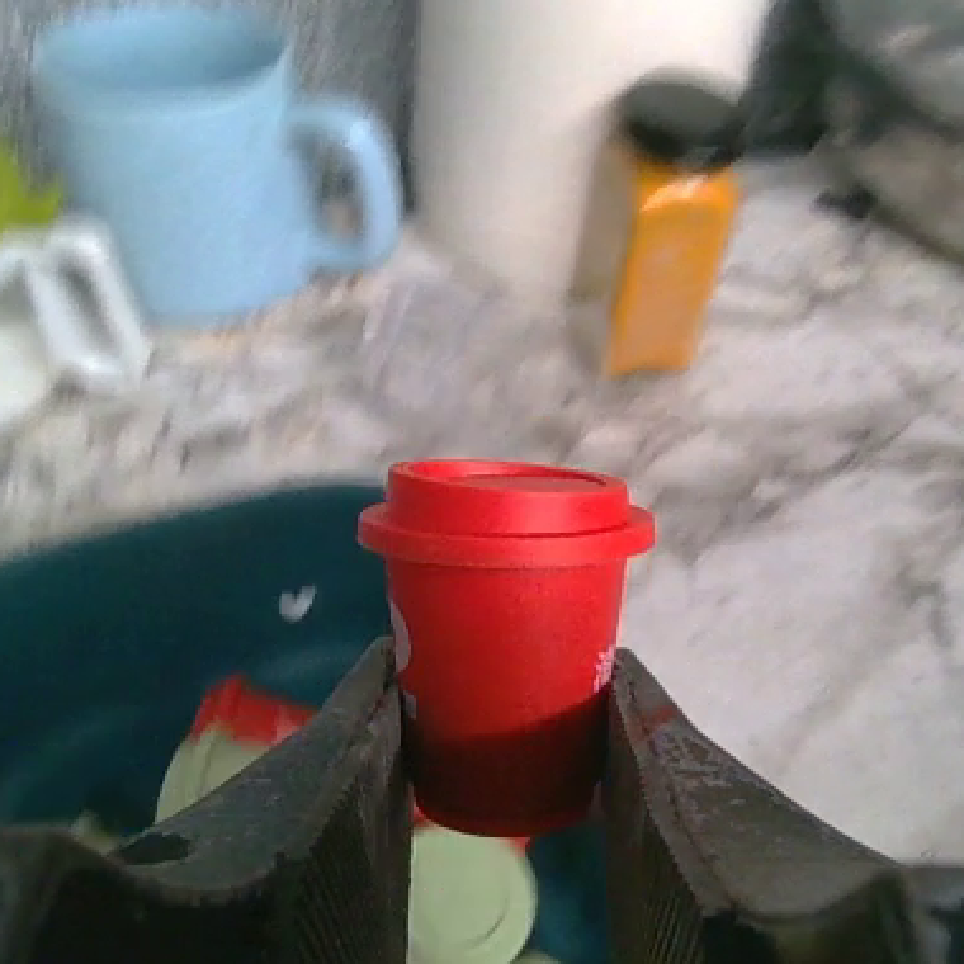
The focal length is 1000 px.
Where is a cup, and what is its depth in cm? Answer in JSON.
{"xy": [178, 130], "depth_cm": 32.6}
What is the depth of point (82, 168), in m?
0.337
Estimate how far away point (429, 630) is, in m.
0.122
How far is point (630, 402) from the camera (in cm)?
39.3
